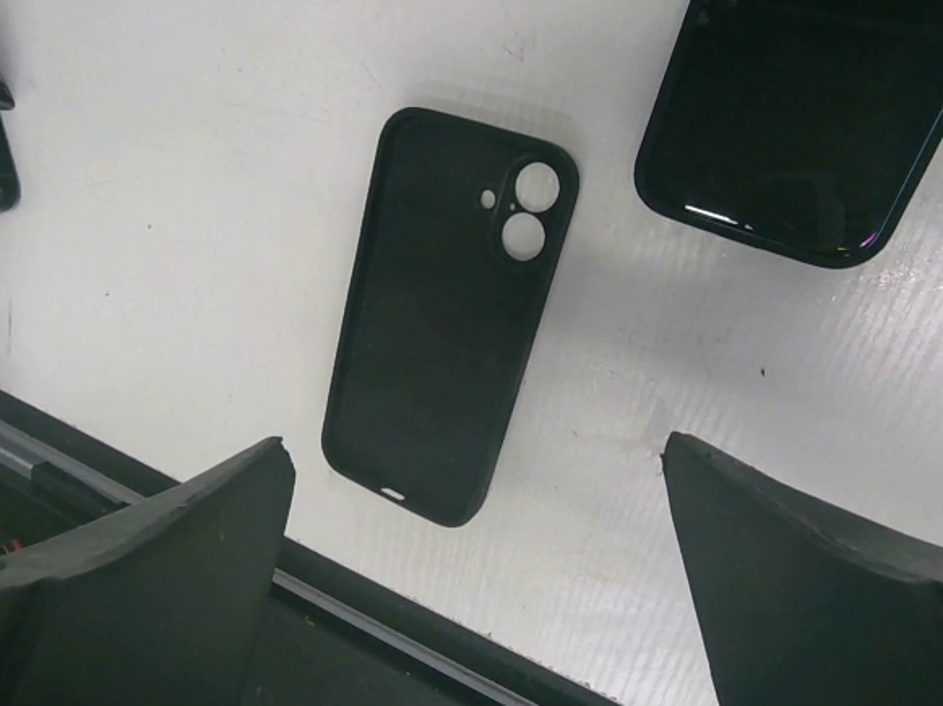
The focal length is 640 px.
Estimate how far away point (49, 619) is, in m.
0.067
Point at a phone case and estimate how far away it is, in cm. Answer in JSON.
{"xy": [443, 310], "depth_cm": 24.3}
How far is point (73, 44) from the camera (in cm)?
29.1
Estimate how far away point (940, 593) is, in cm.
6.0
